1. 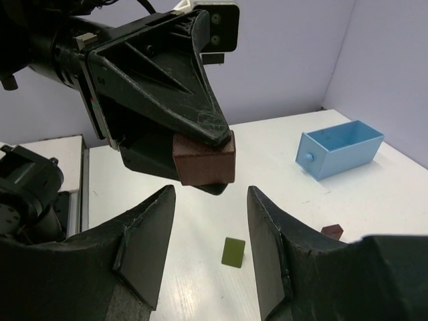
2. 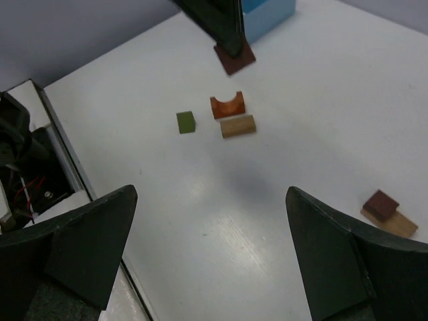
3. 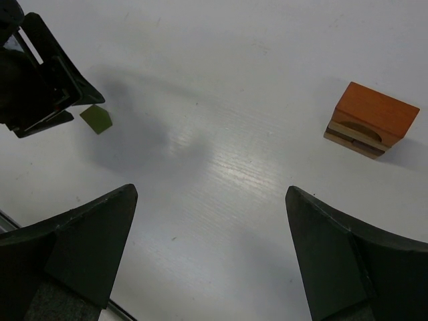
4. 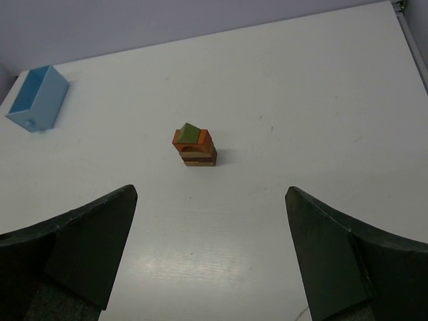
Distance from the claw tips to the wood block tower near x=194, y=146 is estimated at 30.1 cm.
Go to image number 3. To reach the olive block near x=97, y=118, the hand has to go left.
